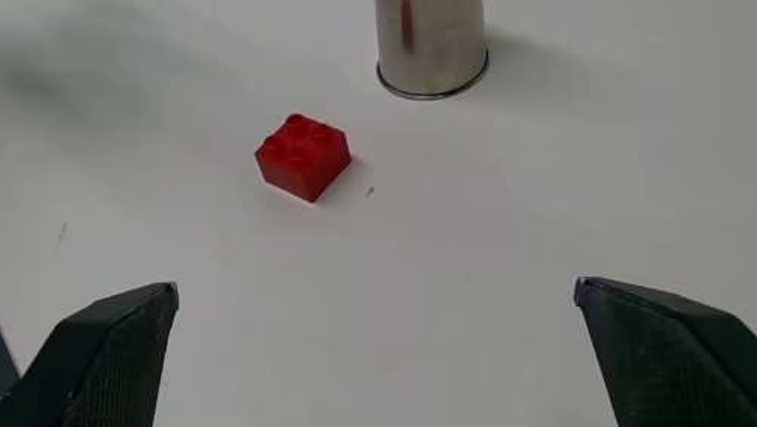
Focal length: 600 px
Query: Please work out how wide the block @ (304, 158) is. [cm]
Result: Best guess: 3.5 cm.
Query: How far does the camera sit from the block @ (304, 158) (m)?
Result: I'd estimate 0.264 m.
